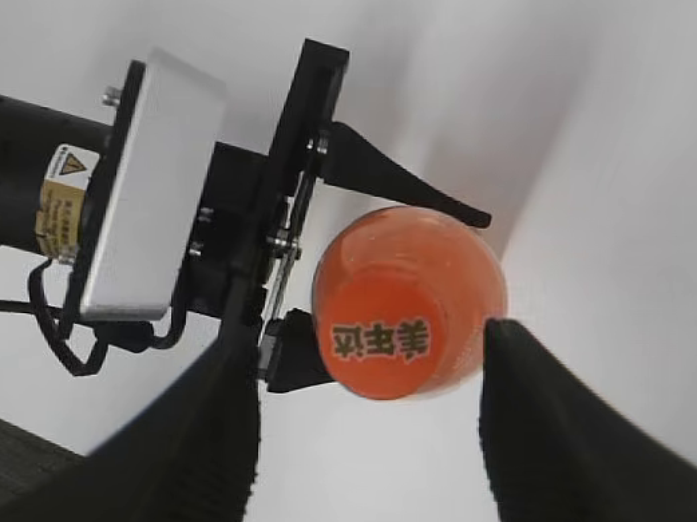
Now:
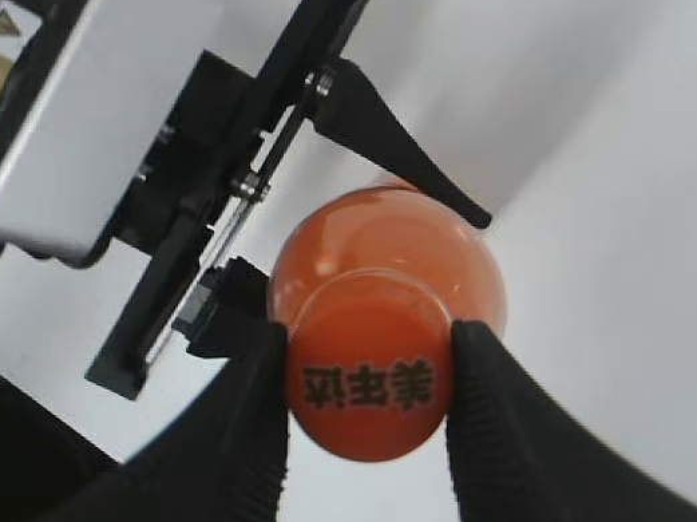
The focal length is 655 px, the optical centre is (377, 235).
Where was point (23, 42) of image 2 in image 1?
[89, 173]
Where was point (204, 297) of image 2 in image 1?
[271, 345]
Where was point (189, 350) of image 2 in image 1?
[269, 389]
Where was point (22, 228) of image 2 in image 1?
[116, 302]
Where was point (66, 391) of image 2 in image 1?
hidden
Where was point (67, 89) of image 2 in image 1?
[127, 193]
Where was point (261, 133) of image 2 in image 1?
[286, 199]
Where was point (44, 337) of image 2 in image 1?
hidden
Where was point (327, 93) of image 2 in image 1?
[326, 151]
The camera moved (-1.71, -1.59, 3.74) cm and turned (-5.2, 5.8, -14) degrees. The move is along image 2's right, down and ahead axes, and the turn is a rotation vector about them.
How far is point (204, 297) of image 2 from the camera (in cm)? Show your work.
Same point in image 1: (271, 345)
Lens distortion: small
Corrected for the turn = (271, 345) rotated by (5.2, -5.8, 14) degrees = (187, 250)
Parallax in y = 250 - 297 = -47 px
Pixels from centre = 250 - 235 = 15 px
Depth = (focal length * move down - pixels from centre * move ahead) / parallax = (655 * (-1.59) - 15 * 3.74) / (-47) = (-1041.45 - 56.1) / (-47) = -1097.55 / (-47) = 23.4 cm
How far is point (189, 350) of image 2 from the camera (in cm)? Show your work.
Same point in image 1: (269, 389)
Lens distortion: small
Corrected for the turn = (269, 389) rotated by (5.2, -5.8, 14) degrees = (175, 292)
Parallax in y = 292 - 350 = -58 px
Pixels from centre = 292 - 235 = 57 px
Depth = (focal length * move down - pixels from centre * move ahead) / parallax = (655 * (-1.59) - 57 * 3.74) / (-58) = (-1041.45 - 213.18) / (-58) = -1254.63 / (-58) = 21.6 cm
